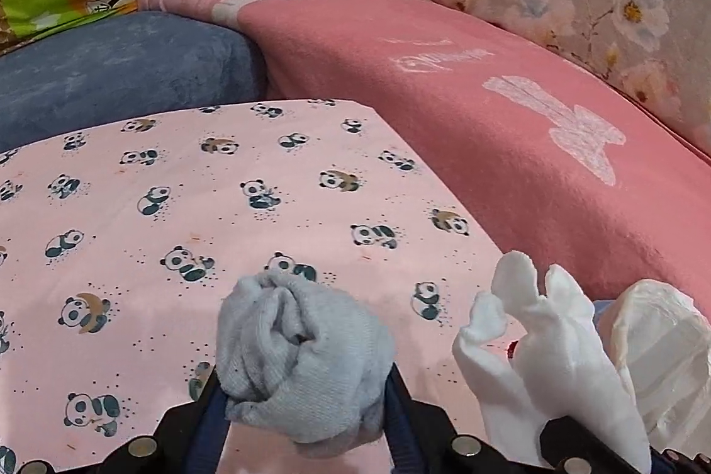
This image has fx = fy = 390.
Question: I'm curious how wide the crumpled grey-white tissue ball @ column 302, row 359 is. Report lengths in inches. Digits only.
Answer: 1.8

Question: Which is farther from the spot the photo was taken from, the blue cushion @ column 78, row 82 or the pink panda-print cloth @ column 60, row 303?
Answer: blue cushion

